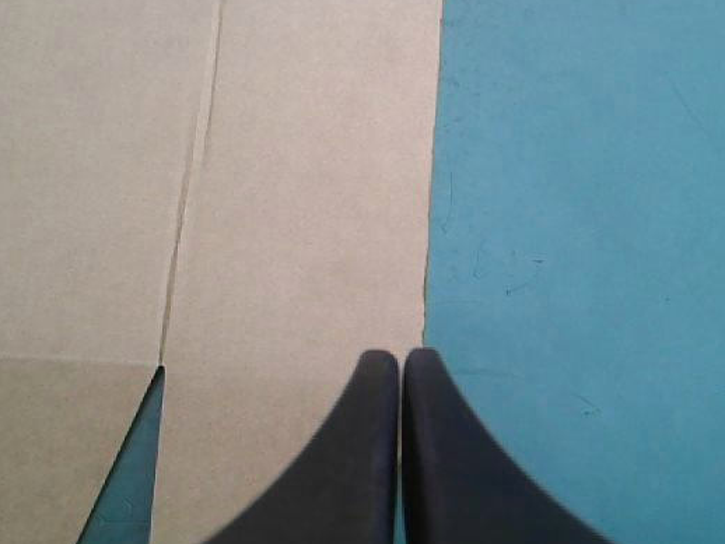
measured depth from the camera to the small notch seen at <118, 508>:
10.4 inches
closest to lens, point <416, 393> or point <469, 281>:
point <416, 393>
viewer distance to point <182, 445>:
10.6 inches
